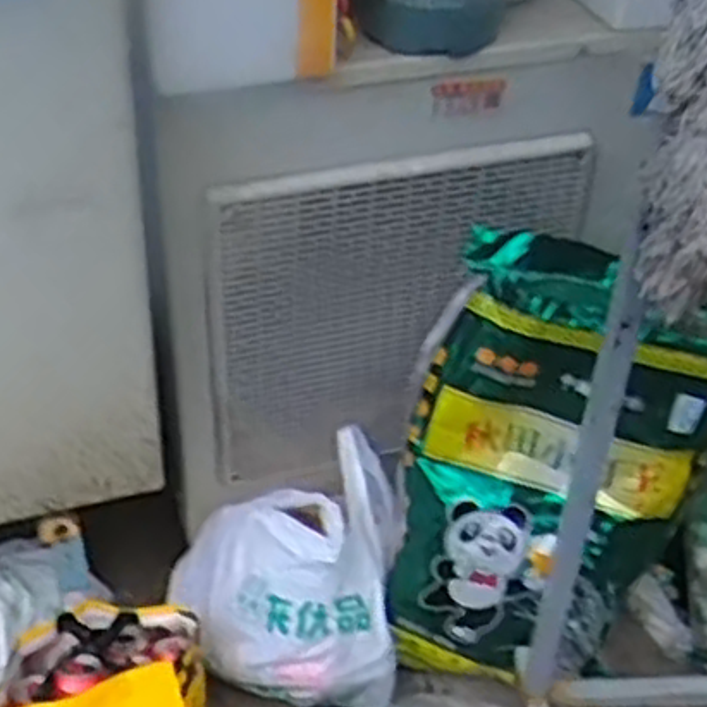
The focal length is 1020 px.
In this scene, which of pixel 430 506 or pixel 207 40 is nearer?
pixel 207 40

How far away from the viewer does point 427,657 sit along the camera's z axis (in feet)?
4.81

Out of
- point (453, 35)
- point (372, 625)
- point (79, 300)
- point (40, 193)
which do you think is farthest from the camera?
point (372, 625)

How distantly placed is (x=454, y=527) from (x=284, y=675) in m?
0.30

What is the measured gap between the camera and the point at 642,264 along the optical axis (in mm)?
856

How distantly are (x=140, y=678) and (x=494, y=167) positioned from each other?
781 mm

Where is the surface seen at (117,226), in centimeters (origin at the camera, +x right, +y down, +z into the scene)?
(-25.9, -14.0, 109.8)

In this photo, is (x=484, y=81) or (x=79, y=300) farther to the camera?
(x=484, y=81)

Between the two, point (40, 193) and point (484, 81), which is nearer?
point (40, 193)

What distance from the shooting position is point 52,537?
1.32 meters

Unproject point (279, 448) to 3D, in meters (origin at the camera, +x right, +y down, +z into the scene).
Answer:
(-0.110, 0.139, 1.507)

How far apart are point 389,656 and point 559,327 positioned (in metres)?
0.49

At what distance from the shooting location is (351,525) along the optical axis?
54.89 inches

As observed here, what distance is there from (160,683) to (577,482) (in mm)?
578

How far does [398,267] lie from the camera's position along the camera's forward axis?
1396mm

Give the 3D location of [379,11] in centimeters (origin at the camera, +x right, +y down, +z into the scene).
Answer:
(3.2, -41.4, 120.9)

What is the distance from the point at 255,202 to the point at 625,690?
80.4 cm

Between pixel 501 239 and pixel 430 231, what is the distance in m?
0.11

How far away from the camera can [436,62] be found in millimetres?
1266

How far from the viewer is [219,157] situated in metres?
1.19

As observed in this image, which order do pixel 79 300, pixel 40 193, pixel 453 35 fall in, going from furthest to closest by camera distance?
pixel 453 35 > pixel 79 300 > pixel 40 193

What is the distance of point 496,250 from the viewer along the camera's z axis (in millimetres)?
1418

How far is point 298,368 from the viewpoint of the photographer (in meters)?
1.43
